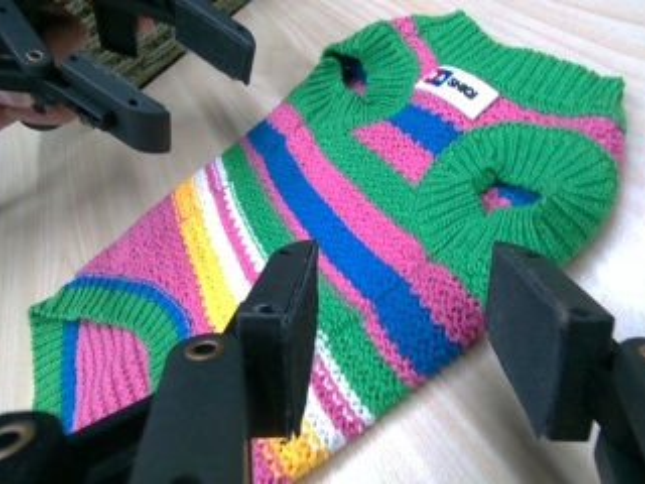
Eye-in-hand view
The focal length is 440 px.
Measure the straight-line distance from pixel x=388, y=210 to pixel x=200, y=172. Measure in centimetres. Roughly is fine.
The distance is about 12 centimetres.
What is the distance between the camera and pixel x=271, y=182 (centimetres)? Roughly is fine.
Roughly 20 centimetres from the viewpoint.
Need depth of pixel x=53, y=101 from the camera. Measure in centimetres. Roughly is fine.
Roughly 18 centimetres from the viewpoint.
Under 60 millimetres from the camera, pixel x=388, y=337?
no
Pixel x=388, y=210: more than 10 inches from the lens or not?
no
